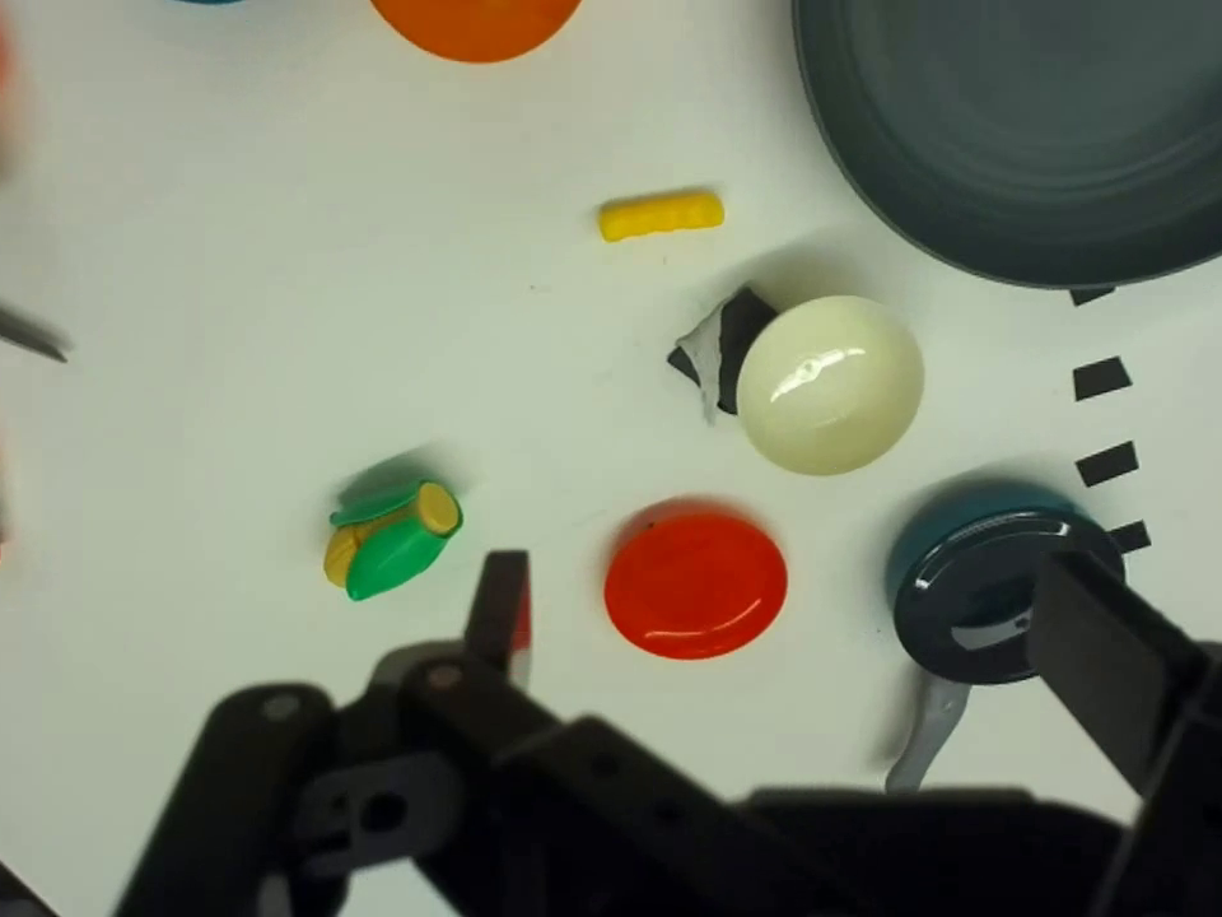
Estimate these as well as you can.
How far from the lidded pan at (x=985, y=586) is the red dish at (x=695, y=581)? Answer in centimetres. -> roughly 14.6 centimetres
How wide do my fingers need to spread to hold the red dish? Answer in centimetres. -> Around 9.7 centimetres across.
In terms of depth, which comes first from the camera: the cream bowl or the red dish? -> The cream bowl, by the look of it.
